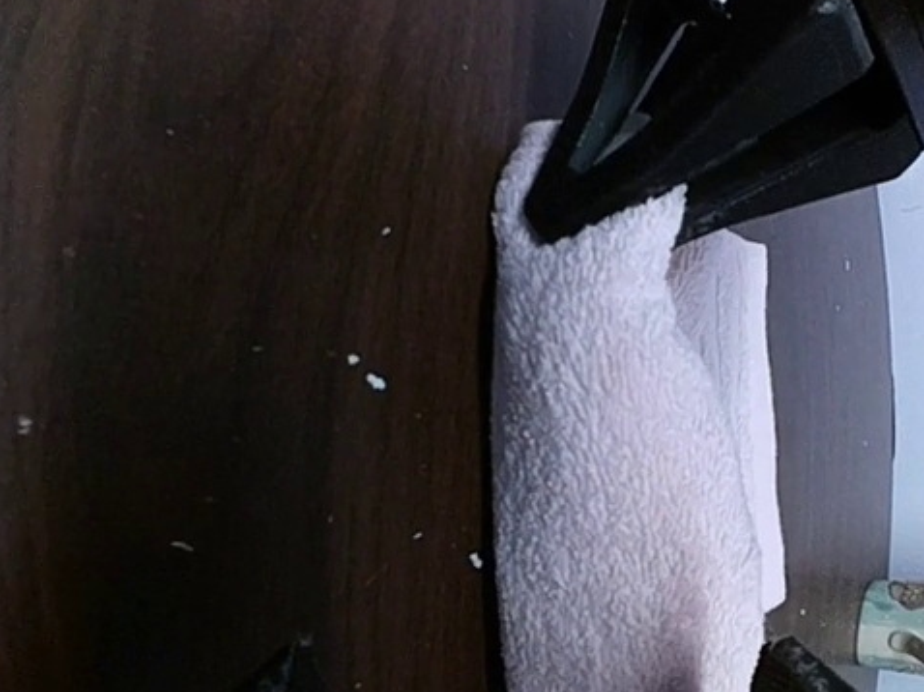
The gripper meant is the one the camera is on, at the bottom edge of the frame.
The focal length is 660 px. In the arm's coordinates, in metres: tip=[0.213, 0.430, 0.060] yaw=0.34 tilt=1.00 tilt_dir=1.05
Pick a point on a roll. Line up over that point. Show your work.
Roll: at (619, 509)
Where the gripper would land: (363, 624)
Gap right in the picture ≈ 0.030 m
Gap up in the picture ≈ 0.025 m
Picture right, in the arm's axes = (cos(yaw), sin(yaw)) = (cos(0.34), sin(0.34)) = (0.943, 0.333)
Picture up, in the arm's axes = (-sin(yaw), cos(yaw)) = (-0.333, 0.943)
Move = gap right × picture right + gap up × picture up = 0.030 × (0.943, 0.333) + 0.025 × (-0.333, 0.943) = (0.020, 0.034) m
Goal = tip + move = (0.213, 0.430) + (0.020, 0.034) = (0.233, 0.464) m
Distance to move = √(0.020² + 0.034²) = 0.039 m
Lined up already (within 0.02 m)? 0.039 ≥ 0.02, so no
